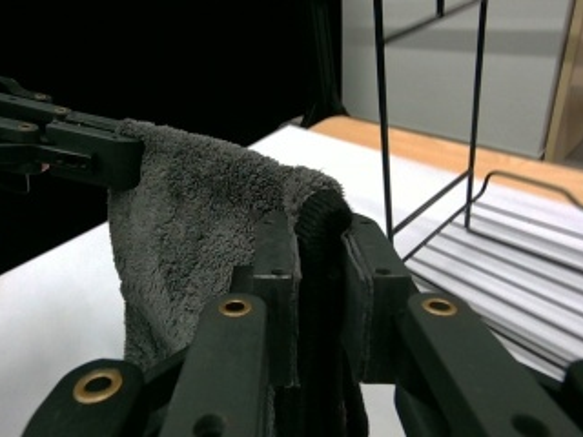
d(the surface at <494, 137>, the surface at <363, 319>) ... 159 cm.
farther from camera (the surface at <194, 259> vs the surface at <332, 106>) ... The surface at <332, 106>.
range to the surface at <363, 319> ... 8 cm.
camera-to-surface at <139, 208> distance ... 18 cm.
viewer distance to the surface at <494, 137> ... 145 cm.
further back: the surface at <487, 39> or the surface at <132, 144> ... The surface at <487, 39>.
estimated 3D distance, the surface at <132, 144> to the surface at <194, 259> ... 6 cm.
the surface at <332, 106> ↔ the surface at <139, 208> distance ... 149 cm.
